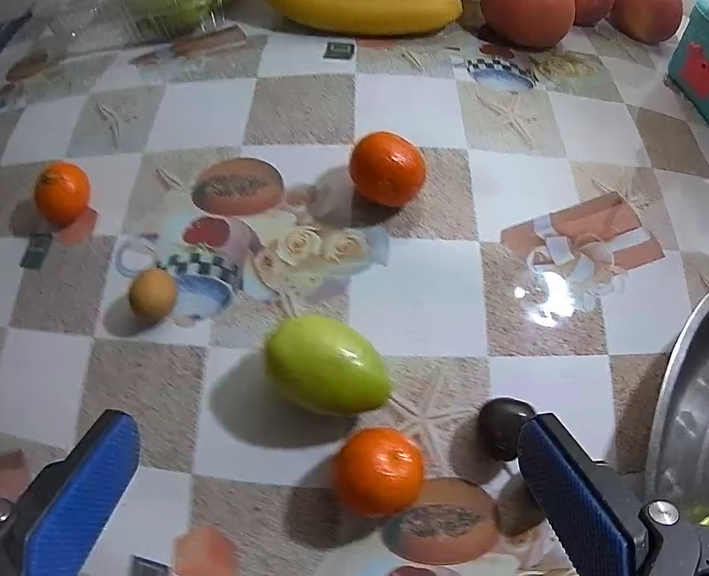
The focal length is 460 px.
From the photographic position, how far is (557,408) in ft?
0.64

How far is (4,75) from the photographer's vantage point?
0.31 m

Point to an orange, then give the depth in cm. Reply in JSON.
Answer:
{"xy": [377, 472], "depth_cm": 15.9}

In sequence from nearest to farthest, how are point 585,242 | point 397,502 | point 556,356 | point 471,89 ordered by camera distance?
point 397,502 → point 556,356 → point 585,242 → point 471,89

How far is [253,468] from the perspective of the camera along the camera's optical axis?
0.19 meters

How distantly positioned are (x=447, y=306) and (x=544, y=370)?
5.8cm

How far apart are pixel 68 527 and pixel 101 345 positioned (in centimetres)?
16.3

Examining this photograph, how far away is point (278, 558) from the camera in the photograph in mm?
170

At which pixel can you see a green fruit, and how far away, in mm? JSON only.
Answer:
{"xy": [325, 364], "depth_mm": 173}

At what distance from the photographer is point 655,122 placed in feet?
0.89

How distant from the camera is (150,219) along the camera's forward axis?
24.0cm

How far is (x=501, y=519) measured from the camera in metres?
0.18

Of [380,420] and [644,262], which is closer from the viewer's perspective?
[380,420]

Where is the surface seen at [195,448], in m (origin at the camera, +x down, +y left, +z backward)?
(0.073, 0.071, -0.190)

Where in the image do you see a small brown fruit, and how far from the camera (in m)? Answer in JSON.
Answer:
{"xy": [154, 289], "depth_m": 0.200}

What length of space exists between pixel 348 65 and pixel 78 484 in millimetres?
289

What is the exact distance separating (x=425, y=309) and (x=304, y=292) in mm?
59

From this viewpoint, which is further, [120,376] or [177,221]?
[177,221]

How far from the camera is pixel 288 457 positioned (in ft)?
0.62

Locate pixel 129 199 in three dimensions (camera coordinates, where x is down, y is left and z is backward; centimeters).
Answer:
(-5.3, 13.4, -24.6)
